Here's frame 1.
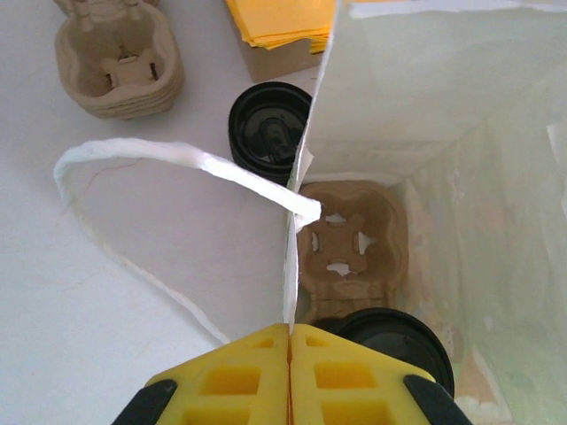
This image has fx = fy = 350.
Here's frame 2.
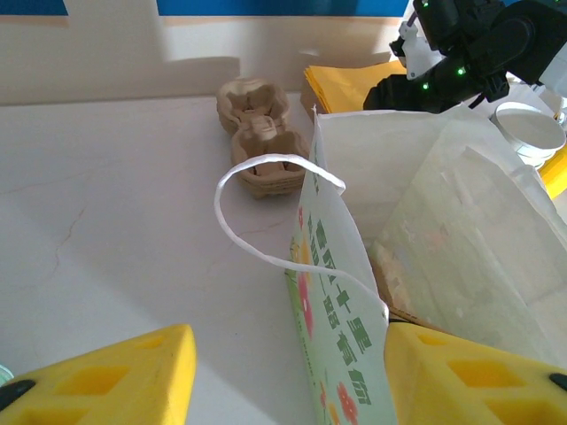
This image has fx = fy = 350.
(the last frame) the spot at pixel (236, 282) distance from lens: 43 centimeters
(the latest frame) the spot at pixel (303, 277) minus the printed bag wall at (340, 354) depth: 9 centimeters
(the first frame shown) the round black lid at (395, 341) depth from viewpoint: 22 centimeters
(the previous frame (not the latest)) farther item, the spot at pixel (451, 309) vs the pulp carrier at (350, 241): The pulp carrier at (350, 241)
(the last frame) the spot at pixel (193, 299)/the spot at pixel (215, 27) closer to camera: The spot at pixel (193, 299)
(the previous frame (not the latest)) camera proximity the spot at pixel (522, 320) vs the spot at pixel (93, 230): The spot at pixel (522, 320)
